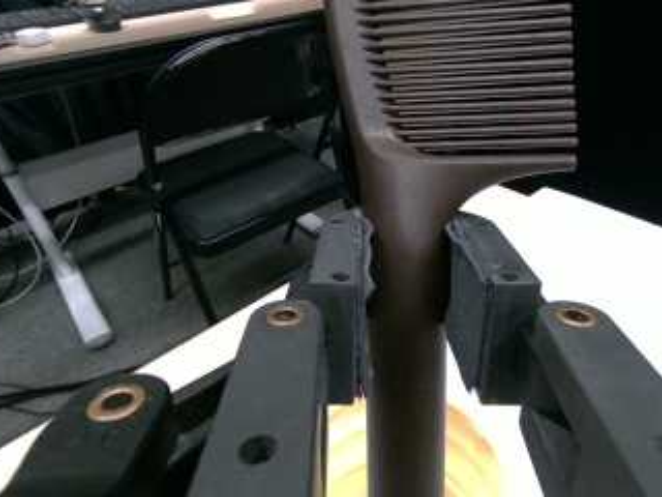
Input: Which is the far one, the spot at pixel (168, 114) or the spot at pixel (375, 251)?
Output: The spot at pixel (168, 114)
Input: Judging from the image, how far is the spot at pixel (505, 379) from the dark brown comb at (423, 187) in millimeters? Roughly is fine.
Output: 42mm
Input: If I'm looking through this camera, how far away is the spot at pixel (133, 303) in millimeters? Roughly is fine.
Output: 1432mm
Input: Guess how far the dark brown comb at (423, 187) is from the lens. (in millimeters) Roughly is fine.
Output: 96mm
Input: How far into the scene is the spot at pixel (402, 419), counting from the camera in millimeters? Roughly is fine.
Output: 103mm
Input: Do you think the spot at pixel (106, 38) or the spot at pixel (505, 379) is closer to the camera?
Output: The spot at pixel (505, 379)
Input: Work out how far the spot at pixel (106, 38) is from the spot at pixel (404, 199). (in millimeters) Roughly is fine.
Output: 989mm
